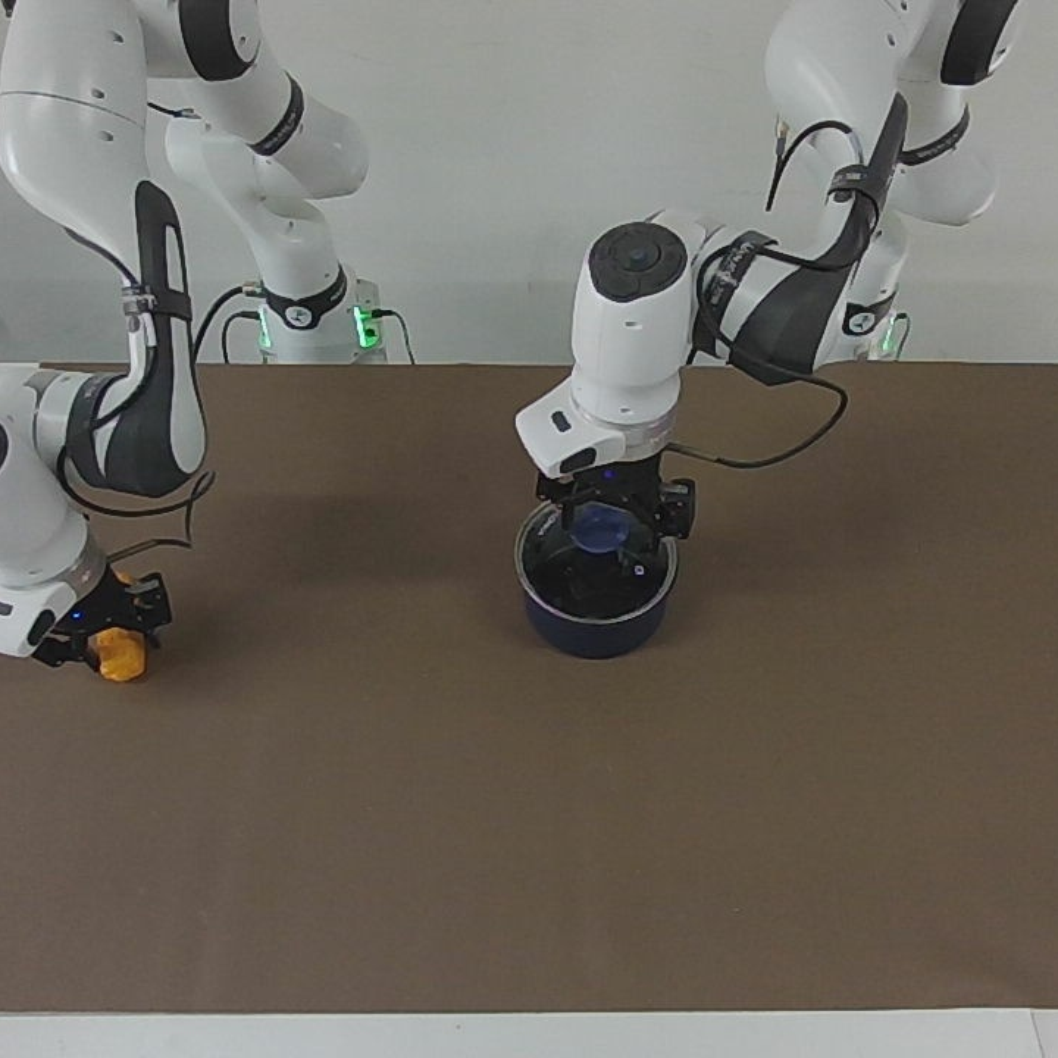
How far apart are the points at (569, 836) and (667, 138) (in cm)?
130.6
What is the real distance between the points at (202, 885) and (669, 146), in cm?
144.1
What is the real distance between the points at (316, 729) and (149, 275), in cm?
46.2
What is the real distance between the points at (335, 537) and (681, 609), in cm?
41.4
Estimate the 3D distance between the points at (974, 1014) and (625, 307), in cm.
66.8
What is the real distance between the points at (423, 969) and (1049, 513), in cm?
87.9
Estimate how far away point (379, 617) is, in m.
1.003
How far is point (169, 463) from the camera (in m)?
0.746
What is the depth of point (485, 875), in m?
0.842
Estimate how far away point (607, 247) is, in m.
0.628
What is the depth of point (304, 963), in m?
0.796
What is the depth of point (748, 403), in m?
1.209
